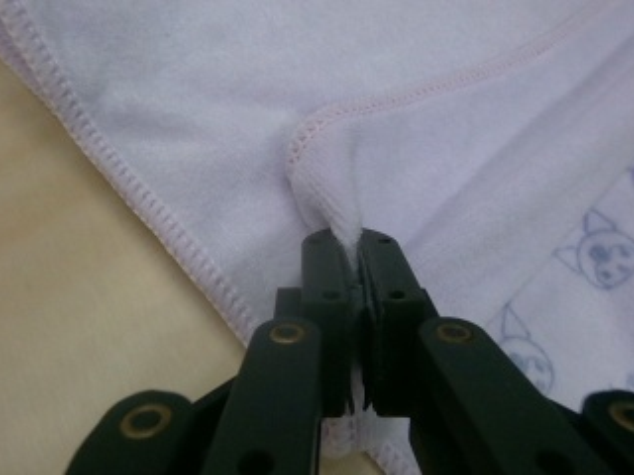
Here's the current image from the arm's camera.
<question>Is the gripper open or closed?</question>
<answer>The gripper is closed, pinching a fold of the cloth.</answer>
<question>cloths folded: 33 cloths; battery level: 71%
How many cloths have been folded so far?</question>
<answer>33 cloths have been folded so far.</answer>
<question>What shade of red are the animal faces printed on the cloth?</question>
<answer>They're blue, not red.</answer>
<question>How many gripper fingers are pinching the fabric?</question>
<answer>Two fingers.</answer>
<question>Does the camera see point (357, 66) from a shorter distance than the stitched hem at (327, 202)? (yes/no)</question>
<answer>No</answer>
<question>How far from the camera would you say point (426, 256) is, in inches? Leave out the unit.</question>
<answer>4.9</answer>
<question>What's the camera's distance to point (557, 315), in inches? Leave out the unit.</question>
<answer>5.4</answer>
